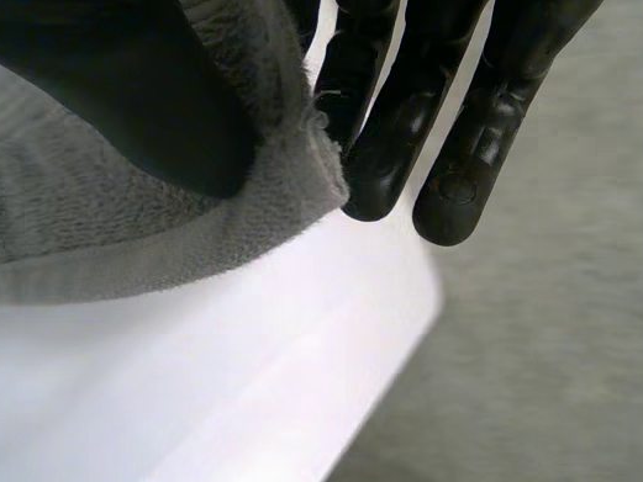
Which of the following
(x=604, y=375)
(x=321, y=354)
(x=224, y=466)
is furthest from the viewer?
(x=604, y=375)

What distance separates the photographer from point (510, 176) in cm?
66.5

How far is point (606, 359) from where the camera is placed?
2.267 feet

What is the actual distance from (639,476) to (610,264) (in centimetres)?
32.9

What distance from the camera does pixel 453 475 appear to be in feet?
2.87

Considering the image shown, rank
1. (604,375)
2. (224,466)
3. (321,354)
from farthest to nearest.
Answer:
(604,375) > (321,354) > (224,466)

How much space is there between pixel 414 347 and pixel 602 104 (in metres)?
0.42

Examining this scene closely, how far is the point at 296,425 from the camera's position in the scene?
1.597 ft

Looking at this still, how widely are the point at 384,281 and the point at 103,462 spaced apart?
1.611 ft

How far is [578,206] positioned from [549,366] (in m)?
0.24

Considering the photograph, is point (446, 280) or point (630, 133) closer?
point (630, 133)

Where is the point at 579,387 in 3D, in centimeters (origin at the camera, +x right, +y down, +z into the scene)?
(37.2, 21.2, 72.1)

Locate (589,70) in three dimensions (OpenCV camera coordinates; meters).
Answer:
(0.317, -0.202, 0.584)

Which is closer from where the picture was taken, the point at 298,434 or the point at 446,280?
the point at 298,434

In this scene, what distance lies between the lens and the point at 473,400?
0.80 m

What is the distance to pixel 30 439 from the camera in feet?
0.90

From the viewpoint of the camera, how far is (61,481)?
286 millimetres

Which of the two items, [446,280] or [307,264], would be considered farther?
[446,280]

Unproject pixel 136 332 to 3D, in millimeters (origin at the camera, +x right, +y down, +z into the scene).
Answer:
(-137, 68, 355)

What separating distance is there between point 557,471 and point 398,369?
0.32m

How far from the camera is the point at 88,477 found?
0.983 ft

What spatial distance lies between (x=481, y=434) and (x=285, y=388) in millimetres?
482

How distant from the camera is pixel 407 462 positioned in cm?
91.1
